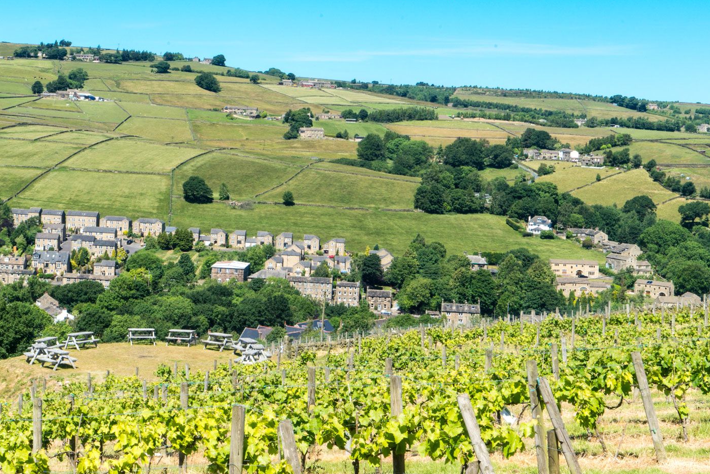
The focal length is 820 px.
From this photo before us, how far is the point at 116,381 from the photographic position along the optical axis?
25.4 meters

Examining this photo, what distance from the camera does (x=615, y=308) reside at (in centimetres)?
6288

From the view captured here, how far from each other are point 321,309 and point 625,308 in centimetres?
3488

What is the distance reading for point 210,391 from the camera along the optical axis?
738 inches

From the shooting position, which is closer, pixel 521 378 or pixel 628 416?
pixel 521 378

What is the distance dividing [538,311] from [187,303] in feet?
112

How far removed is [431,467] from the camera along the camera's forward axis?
13920 mm

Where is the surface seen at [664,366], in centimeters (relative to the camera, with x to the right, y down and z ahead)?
(563, 235, 1532)

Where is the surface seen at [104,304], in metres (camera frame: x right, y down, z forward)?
(-21.99, 5.93, 71.39)

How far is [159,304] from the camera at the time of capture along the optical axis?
223ft

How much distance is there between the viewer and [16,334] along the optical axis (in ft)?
137

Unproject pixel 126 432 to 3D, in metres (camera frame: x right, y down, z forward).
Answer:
(-3.41, 2.92, 12.24)

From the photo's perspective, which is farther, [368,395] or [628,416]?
[628,416]

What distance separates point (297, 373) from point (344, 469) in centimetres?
1002

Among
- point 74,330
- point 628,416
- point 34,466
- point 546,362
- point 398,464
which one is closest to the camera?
point 398,464

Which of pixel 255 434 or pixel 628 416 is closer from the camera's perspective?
pixel 255 434

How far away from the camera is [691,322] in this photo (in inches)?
1198

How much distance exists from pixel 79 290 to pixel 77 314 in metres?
6.37

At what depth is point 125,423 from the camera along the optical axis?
12892 mm

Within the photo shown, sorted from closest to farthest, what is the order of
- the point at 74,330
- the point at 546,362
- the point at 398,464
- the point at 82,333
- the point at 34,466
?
the point at 398,464, the point at 34,466, the point at 546,362, the point at 82,333, the point at 74,330

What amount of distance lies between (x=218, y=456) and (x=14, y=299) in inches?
2707

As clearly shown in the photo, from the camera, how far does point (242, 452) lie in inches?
368

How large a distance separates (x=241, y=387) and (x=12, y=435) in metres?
5.31
